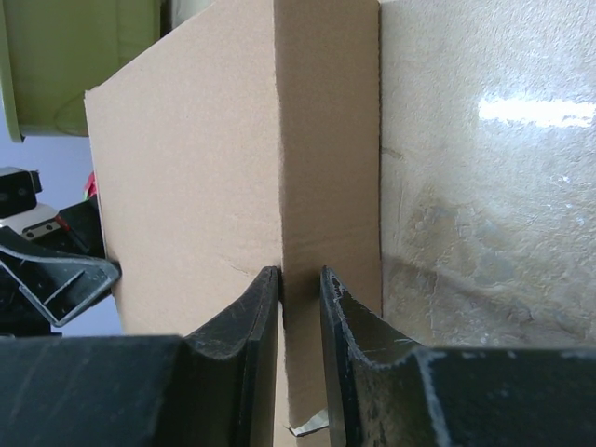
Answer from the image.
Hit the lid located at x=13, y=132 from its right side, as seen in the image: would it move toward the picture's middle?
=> no
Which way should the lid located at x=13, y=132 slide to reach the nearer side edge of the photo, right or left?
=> left
